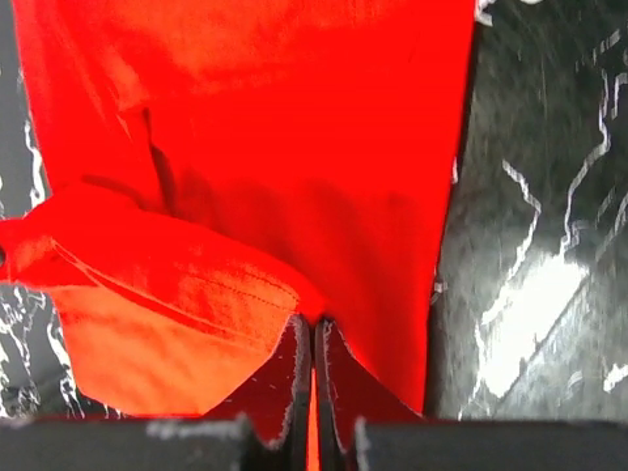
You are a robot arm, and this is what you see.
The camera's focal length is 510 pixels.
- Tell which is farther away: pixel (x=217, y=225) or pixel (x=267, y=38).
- Of pixel (x=217, y=225) and pixel (x=267, y=38), the more remote from the camera is pixel (x=217, y=225).
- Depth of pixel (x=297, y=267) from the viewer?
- Pixel (x=297, y=267) is at a depth of 23.1 cm.
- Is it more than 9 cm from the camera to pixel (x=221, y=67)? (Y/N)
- Y
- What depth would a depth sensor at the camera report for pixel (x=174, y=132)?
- From where the picture was taken, pixel (x=174, y=132) is about 24.4 cm away.
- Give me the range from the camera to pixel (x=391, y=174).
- Seen from the camera, pixel (x=391, y=174) lies at a depth of 20.2 cm.
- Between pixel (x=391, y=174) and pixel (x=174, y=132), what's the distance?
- The real-world distance between pixel (x=391, y=174) and pixel (x=174, y=132) is approximately 10.8 cm.
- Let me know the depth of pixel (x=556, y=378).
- The distance between the lens and pixel (x=556, y=378) is 19.8 cm.
